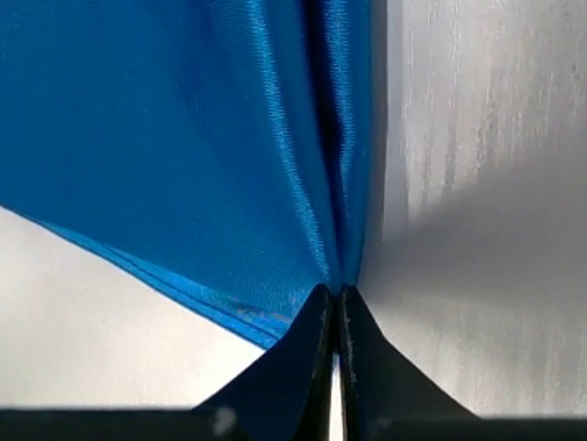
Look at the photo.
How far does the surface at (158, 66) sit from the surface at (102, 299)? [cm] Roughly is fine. 11
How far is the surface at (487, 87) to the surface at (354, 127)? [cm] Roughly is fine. 3
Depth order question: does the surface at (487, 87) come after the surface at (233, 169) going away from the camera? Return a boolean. false
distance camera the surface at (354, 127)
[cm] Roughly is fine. 13
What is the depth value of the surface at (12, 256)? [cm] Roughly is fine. 29
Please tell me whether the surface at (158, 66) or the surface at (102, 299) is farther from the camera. surface at (102, 299)
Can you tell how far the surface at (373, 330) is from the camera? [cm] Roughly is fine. 12
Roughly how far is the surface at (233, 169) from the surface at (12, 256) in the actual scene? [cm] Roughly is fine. 17
